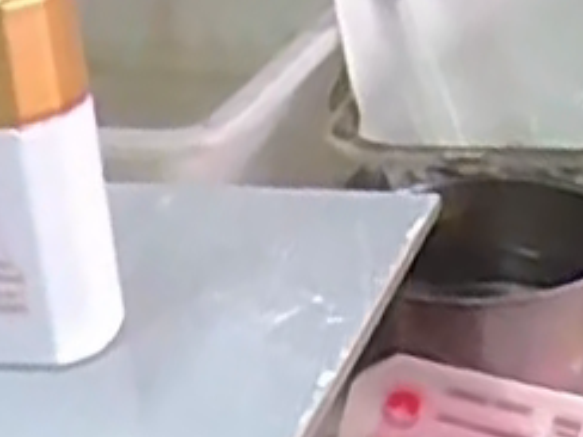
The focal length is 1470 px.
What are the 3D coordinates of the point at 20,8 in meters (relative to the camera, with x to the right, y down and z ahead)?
(-0.088, -0.068, 0.474)

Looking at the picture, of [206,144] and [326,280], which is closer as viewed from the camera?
[326,280]

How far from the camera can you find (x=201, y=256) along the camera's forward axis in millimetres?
580

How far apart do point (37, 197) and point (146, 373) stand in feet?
0.258

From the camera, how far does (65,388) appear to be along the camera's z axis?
52.5cm

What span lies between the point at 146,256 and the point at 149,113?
2.334 ft

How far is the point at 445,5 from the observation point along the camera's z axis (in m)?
0.922

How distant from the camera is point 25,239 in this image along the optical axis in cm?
49.6

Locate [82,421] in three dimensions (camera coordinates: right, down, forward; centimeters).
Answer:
(-7.6, 7.4, 53.2)

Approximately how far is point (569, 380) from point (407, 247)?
103 millimetres

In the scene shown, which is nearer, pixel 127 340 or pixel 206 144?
pixel 127 340

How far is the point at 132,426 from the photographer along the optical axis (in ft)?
1.740

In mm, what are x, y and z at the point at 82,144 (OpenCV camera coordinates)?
(-72, -25, 501)

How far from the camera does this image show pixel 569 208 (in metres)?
0.712

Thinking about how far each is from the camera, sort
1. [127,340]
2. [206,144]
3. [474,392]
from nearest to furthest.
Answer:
1. [127,340]
2. [474,392]
3. [206,144]

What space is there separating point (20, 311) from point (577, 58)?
1.785 ft

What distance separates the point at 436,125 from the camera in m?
0.831

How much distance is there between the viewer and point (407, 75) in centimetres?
87.6

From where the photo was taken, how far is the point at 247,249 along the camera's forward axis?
0.587 meters

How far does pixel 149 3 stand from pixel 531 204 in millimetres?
536

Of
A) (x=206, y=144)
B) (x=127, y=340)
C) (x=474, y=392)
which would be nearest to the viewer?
(x=127, y=340)

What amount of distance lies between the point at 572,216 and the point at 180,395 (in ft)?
0.863
